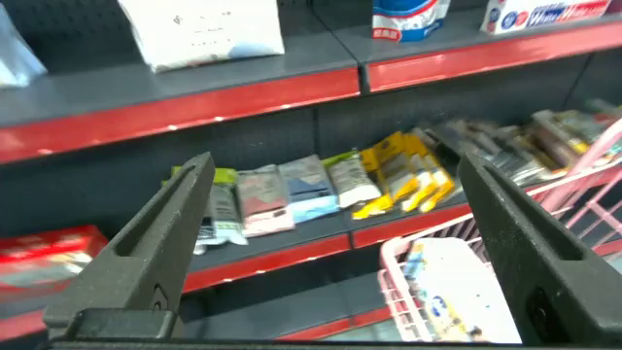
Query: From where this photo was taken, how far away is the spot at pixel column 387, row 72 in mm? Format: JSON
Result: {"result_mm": 467}
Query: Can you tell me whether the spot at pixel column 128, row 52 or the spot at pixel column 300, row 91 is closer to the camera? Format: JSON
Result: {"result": "spot at pixel column 300, row 91"}
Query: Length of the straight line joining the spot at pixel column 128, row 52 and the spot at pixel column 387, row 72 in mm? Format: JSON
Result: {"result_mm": 460}
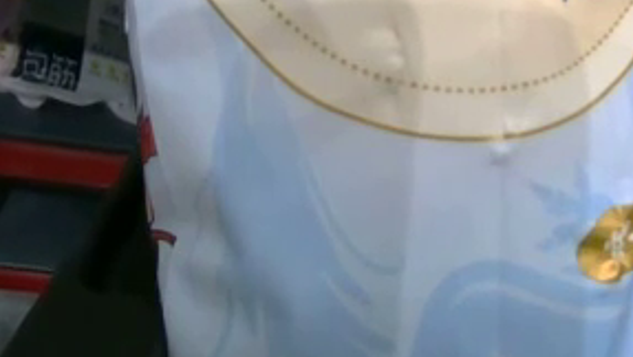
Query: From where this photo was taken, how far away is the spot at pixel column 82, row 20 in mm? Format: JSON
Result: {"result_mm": 720}
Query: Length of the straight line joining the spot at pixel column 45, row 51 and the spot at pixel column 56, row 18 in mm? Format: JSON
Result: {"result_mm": 37}
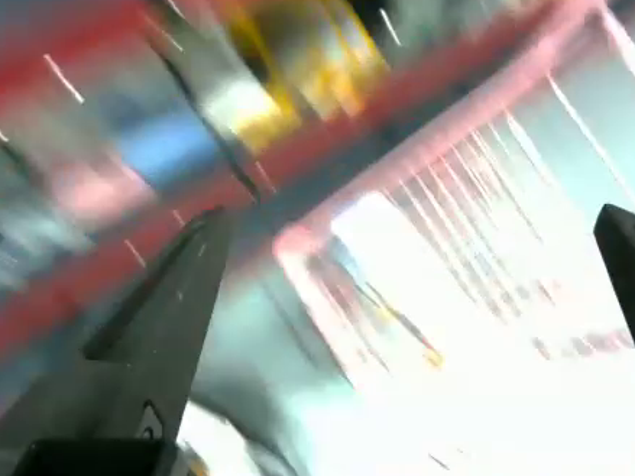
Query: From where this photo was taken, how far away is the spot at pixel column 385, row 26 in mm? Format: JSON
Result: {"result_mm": 727}
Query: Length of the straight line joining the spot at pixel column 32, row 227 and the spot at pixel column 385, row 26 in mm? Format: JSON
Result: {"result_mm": 586}
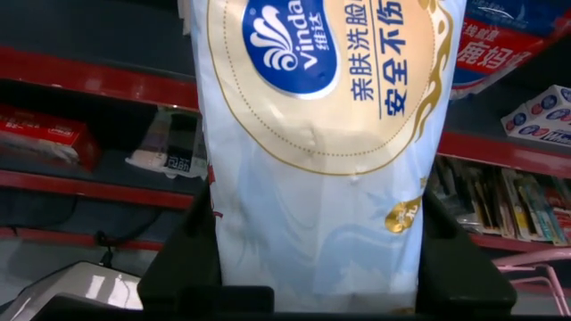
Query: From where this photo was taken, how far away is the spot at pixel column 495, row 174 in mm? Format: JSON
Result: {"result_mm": 970}
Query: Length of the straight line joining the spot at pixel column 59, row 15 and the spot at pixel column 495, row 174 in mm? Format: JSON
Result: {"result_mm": 1194}
